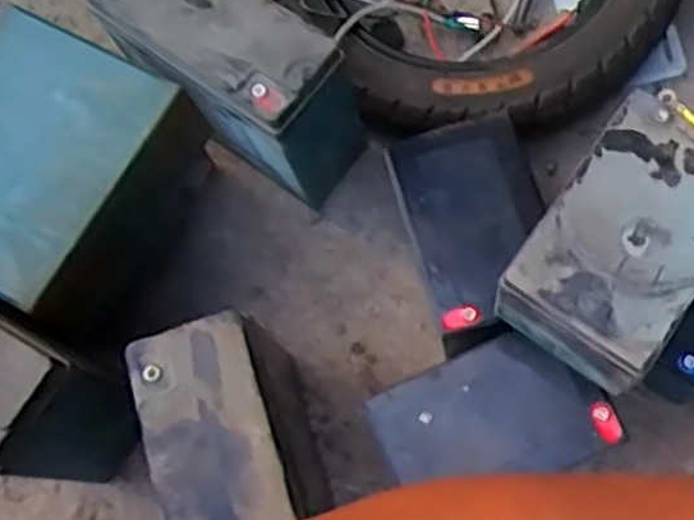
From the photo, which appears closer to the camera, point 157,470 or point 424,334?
point 157,470

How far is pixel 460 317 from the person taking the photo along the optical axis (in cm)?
56.6

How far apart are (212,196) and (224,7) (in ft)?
0.568

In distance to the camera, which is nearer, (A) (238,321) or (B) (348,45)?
(A) (238,321)

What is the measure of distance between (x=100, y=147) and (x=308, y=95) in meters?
0.242

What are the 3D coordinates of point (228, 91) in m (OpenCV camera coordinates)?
(-0.077, -0.111, 0.560)

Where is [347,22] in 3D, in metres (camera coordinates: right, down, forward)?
(0.000, -0.196, 0.691)

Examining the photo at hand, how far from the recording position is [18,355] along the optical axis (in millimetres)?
517

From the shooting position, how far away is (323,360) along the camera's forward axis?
663 millimetres

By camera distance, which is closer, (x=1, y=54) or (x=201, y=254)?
(x=1, y=54)

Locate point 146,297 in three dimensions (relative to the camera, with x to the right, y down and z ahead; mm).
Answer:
(-145, 27, 640)

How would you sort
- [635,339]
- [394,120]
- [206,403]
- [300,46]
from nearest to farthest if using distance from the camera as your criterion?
[635,339]
[206,403]
[300,46]
[394,120]

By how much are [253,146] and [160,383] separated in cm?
21.6

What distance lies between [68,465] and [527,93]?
42.0 cm

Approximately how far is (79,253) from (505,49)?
39.4 cm

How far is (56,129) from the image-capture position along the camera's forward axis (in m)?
0.687

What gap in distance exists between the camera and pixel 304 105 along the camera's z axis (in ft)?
1.889

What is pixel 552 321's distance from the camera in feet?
1.546

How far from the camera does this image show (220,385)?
49.8cm

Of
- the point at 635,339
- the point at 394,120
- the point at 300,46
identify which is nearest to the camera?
the point at 635,339

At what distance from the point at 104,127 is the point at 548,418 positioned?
1.423 ft

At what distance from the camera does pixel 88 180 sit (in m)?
0.740

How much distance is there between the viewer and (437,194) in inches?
23.44
